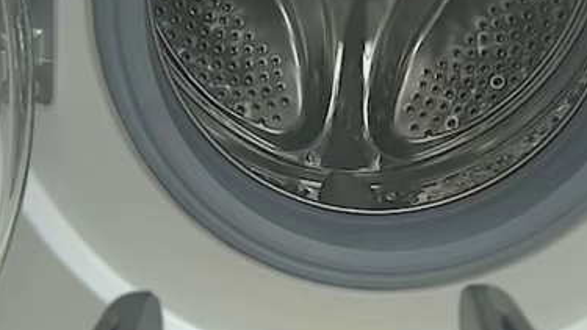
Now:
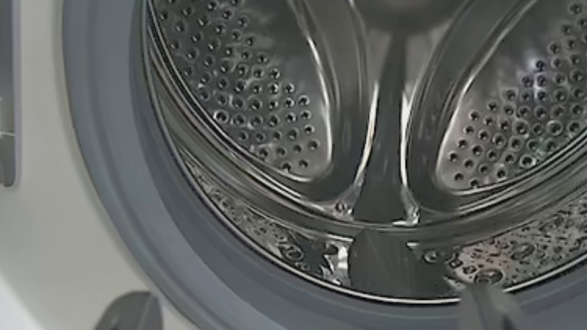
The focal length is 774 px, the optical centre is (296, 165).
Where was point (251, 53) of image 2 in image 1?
[228, 19]
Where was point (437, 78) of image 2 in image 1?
[392, 38]
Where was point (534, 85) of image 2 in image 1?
[478, 43]
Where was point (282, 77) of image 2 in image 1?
[256, 39]
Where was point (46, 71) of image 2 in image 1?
[78, 10]
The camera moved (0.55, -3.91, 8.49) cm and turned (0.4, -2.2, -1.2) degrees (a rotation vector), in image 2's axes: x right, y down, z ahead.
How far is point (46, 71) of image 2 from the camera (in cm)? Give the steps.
Match in image 1: (78, 10)
Lens distortion: small
Without the rotation = (78, 10) rotated by (-0.4, 2.2, 1.2) degrees = (113, 13)
Parallax in x = 113 - 46 = 67 px
Pixels from centre = 113 - 296 = -183 px
Depth = (focal length × move right - pixels from centre × move ahead) / parallax = (774 × 0.55 - (-183) × 8.49) / 67 = (425.7 - (-1553.67)) / 67 = 1979.37 / 67 = 29.5 cm
